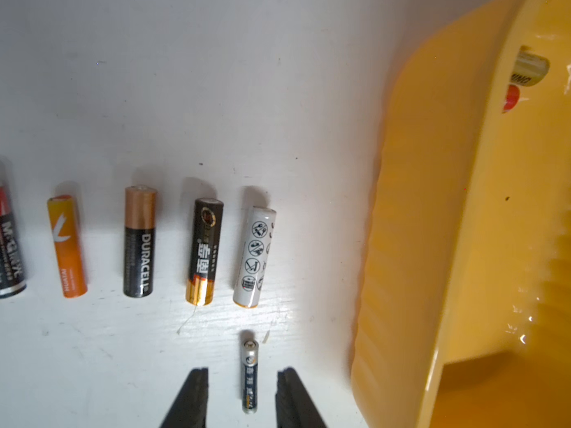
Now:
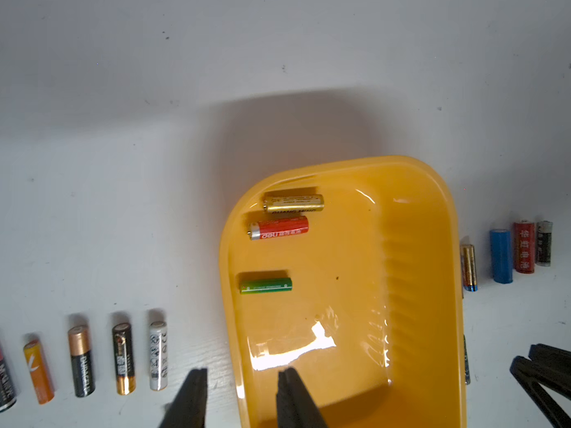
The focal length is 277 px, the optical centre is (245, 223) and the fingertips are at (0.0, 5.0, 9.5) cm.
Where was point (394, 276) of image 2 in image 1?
out of view
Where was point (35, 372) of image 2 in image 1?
[64, 244]
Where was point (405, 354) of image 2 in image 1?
[558, 315]
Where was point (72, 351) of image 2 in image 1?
[129, 222]
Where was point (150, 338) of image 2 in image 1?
[252, 227]
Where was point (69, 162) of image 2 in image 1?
out of view
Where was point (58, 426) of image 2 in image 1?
[88, 335]
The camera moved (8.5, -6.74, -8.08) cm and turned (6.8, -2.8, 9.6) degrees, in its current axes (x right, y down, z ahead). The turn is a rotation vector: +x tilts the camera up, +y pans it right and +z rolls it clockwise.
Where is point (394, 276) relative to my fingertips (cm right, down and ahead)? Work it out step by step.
In image 1: out of view, so can't triangulate
Depth ≈ 24.0 cm
Right of the camera ≈ 13.0 cm
Down from the camera ≈ 4.3 cm
From the fingertips = (right, down, depth) - fingertips = (13.0, 4.3, 24.0) - (0.0, 5.0, 9.5) = (13.0, -0.7, 14.5) cm
If I closed now, would that point be between the fingertips? no
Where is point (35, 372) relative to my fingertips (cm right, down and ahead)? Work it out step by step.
In image 1: (64, 244)
Lens distortion: small, but non-square pixels can throw off triangulation
Depth ≈ 20.5 cm
Right of the camera ≈ -15.5 cm
Down from the camera ≈ 10.4 cm
From the fingertips = (right, down, depth) - fingertips = (-15.5, 10.4, 20.5) - (0.0, 5.0, 9.5) = (-15.5, 5.4, 11.0) cm
If I closed now, would that point be between the fingertips? no
